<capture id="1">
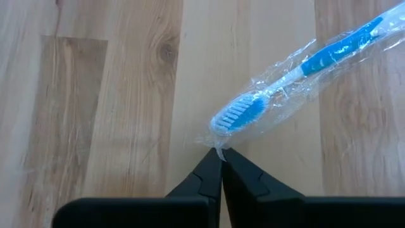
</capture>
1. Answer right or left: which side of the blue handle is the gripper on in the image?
left
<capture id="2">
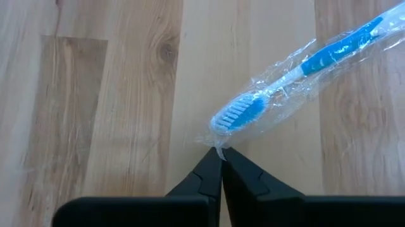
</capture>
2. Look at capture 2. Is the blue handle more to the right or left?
right
